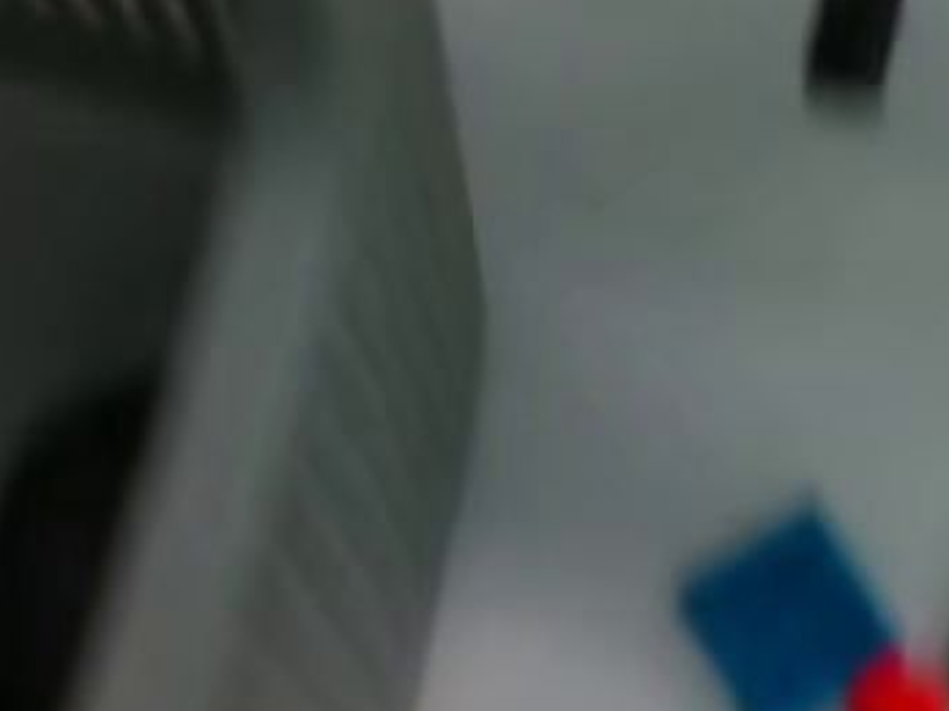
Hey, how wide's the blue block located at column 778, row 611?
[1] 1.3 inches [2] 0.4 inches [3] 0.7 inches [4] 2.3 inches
[1] 1.3 inches

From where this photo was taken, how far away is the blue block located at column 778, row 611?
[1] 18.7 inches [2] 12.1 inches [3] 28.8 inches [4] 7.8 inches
[2] 12.1 inches

